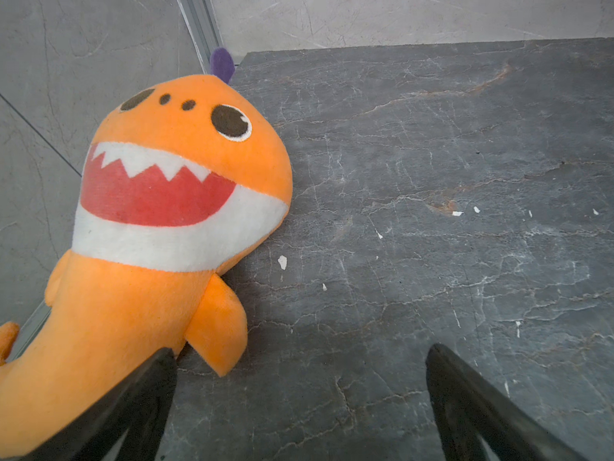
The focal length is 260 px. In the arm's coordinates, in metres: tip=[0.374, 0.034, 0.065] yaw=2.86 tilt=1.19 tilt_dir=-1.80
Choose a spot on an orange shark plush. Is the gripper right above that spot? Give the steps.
Orange shark plush: at (173, 199)
Going straight down, the gripper lands at: (312, 395)
Gap right in the picture ≈ -0.054 m
Gap up in the picture ≈ 0.061 m
Picture right, in the arm's axes = (cos(yaw), sin(yaw)) = (cos(2.86), sin(2.86)) = (-0.961, 0.278)
Picture up, in the arm's axes = (-sin(yaw), cos(yaw)) = (-0.278, -0.961)
Move = gap right × picture right + gap up × picture up = -0.054 × (-0.961, 0.278) + 0.061 × (-0.278, -0.961) = (0.035, -0.074) m
Target = tip + move = (0.374, 0.034) + (0.035, -0.074) = (0.409, -0.040) m
Length of the move = √(0.035² + (-0.074)²) = 0.082 m
Lined up (within 0.02 m)? 0.082 ≥ 0.02, so no
